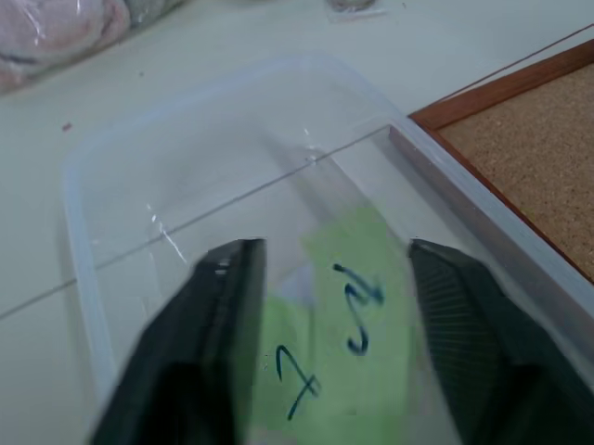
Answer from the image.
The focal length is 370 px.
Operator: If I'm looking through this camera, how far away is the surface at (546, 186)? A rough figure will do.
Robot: 8 inches
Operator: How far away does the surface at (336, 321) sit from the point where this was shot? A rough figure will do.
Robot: 7 inches
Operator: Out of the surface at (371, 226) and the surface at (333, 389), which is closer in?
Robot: The surface at (333, 389)
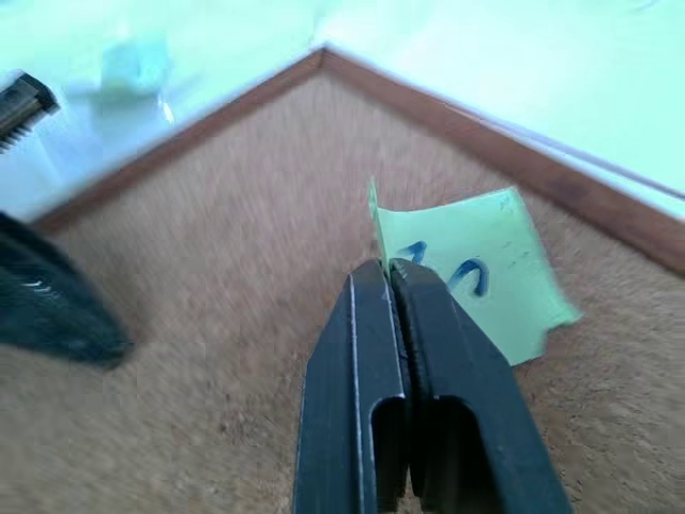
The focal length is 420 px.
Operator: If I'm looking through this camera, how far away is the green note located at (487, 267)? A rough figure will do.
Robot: 5 inches
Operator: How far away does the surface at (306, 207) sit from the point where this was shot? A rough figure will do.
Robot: 7 inches
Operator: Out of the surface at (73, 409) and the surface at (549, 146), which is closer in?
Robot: The surface at (73, 409)
